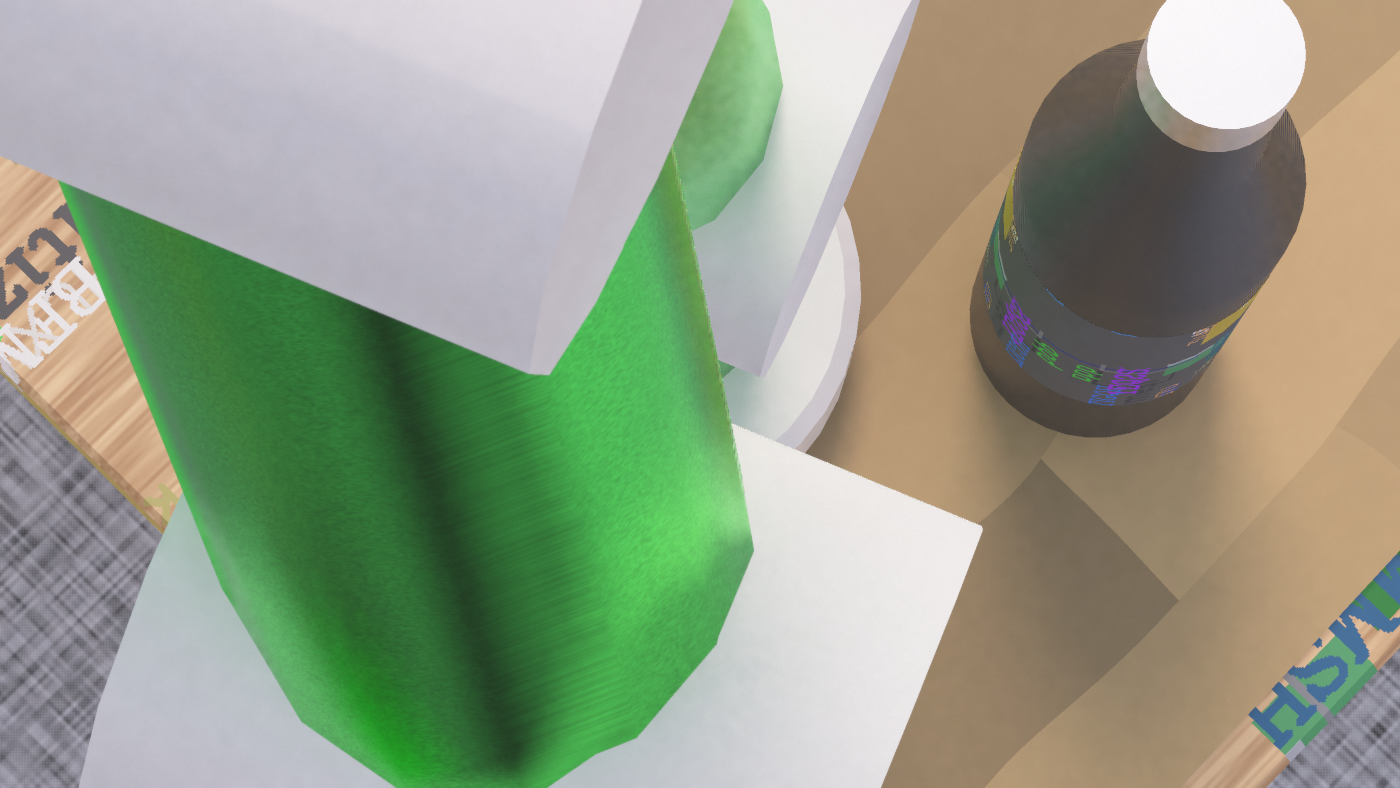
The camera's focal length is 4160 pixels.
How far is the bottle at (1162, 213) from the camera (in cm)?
86.2
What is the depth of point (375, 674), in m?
0.473
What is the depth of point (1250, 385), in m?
1.008
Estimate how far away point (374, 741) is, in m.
0.488
